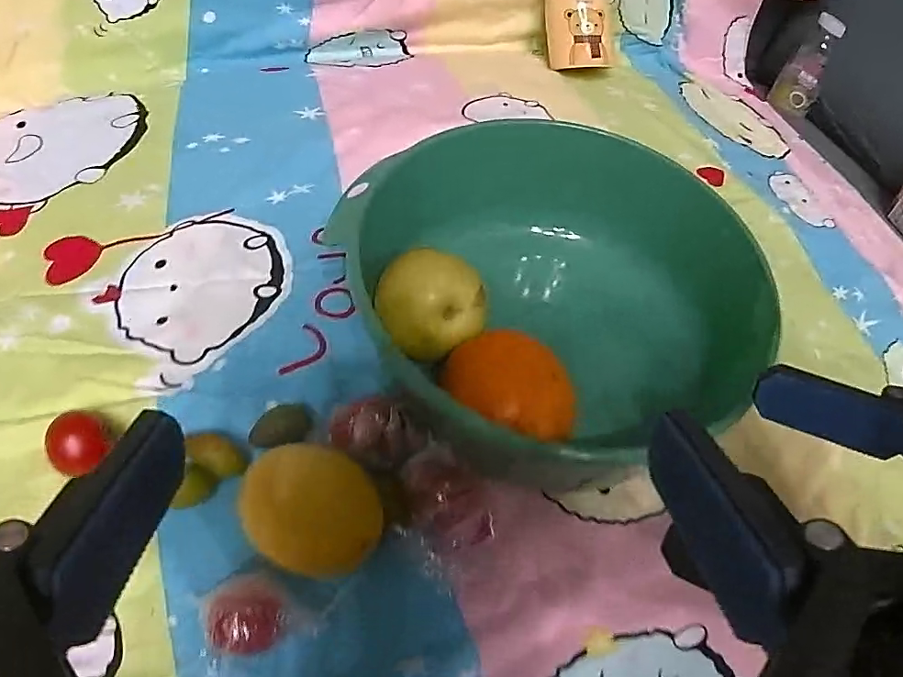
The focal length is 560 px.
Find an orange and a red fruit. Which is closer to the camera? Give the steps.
Orange: pixel (510, 378), depth ≈ 22.6 cm
Red fruit: pixel (77, 440), depth ≈ 20.5 cm
Compare the depths: 20.5 < 22.6
Answer: red fruit
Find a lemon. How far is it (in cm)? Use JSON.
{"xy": [311, 515], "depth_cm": 18.5}
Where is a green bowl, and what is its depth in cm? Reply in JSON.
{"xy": [602, 249], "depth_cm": 34.1}
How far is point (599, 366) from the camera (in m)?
0.30
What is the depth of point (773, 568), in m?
0.06
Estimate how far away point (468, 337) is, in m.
0.26
